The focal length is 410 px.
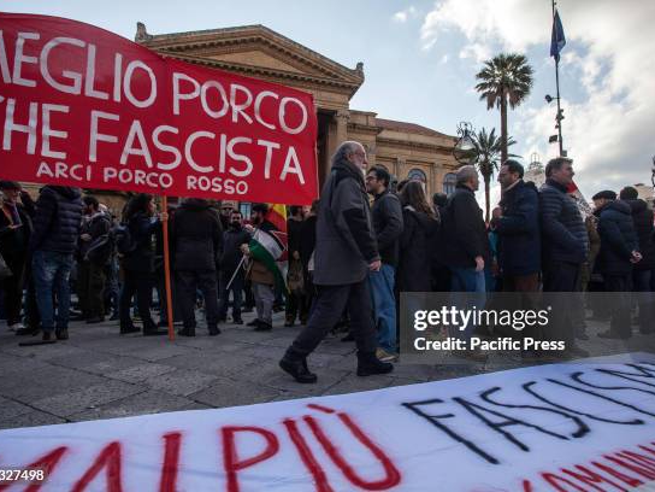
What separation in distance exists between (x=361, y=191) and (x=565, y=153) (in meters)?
18.6

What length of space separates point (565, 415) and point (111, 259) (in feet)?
20.6

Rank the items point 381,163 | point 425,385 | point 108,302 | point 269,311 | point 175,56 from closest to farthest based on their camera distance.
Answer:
point 425,385, point 269,311, point 108,302, point 175,56, point 381,163

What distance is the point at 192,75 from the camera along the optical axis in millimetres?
3934

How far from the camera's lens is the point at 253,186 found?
4.03 metres

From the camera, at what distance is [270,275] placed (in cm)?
504

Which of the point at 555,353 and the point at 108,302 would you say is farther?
the point at 108,302

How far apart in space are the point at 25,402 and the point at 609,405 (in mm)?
3339

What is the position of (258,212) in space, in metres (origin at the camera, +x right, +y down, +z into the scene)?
(-0.92, -0.44, 5.42)

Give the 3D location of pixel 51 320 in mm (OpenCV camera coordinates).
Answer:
(-2799, 750, 4172)

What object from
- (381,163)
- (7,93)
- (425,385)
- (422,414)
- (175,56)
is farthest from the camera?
(381,163)

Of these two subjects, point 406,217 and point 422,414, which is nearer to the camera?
point 422,414

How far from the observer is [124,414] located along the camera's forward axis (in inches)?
87.4

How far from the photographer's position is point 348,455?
167cm

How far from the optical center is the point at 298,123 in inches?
169

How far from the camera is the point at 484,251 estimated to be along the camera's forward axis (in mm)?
3583

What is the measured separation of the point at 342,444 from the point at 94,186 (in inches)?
115

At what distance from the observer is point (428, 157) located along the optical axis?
118 feet

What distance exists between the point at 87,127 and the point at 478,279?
11.6 ft

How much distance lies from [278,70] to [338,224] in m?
27.3

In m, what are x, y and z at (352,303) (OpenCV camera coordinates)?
(0.18, 0.41, 2.91)

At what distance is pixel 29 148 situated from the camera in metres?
3.15

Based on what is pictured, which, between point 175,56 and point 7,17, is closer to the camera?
point 7,17
